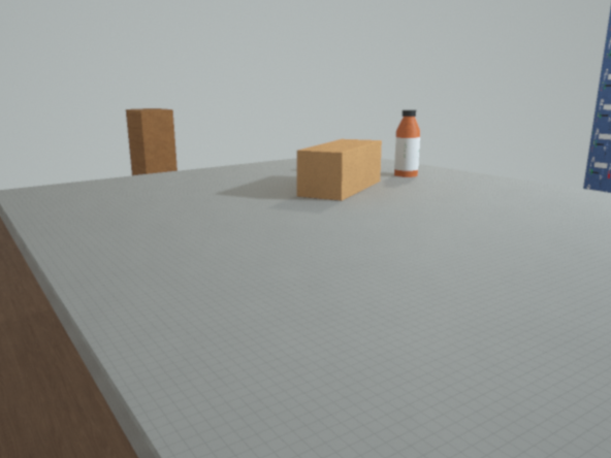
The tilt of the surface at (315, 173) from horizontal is 90°.
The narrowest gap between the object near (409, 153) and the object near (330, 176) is 75 millimetres.
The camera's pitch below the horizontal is 15°.
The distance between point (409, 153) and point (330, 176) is 294 millimetres.
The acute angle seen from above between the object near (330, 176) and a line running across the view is 64°.
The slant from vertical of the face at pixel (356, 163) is 0°.
